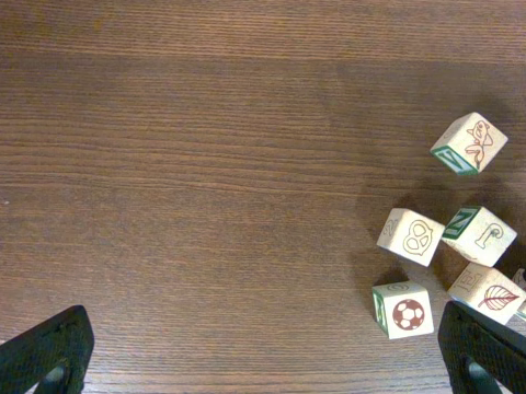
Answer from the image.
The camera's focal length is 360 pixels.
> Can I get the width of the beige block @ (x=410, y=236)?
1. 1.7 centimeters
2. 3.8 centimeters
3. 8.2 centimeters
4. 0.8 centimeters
2
